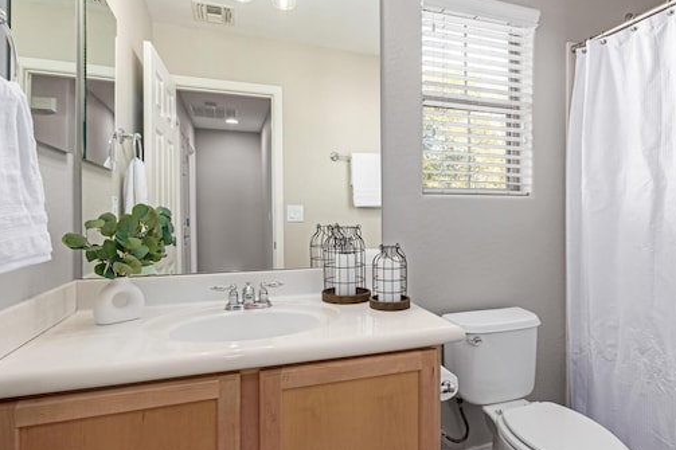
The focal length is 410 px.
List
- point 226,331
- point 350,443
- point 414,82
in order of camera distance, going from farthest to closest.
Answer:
point 414,82 → point 226,331 → point 350,443

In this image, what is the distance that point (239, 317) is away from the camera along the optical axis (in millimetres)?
1384

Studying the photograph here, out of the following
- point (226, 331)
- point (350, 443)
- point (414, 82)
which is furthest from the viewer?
point (414, 82)

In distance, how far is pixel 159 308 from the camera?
144 cm

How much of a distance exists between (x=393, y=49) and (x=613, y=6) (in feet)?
4.30

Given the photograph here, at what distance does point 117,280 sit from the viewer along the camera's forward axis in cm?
126

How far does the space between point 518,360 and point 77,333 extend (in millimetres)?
1526

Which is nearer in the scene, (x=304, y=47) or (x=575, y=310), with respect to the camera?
(x=304, y=47)

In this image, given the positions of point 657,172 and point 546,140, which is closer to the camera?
point 657,172

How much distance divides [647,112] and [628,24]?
380mm

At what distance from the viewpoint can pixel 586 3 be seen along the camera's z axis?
195 cm

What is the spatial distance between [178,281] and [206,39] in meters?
0.87

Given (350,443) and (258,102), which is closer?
(350,443)

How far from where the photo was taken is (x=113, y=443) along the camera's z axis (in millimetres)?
928

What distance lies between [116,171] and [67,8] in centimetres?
51

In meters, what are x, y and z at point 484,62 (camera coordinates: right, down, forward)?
(0.68, -0.76, 1.85)

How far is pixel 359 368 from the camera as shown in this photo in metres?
1.08

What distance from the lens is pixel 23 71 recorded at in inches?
43.3

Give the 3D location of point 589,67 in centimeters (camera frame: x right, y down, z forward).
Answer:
(114, -72, 178)

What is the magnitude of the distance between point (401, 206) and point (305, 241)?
1.39 ft

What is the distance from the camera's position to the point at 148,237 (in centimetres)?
126

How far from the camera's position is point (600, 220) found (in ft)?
5.74

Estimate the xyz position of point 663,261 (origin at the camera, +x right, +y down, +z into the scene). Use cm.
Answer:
(126, 14, 151)
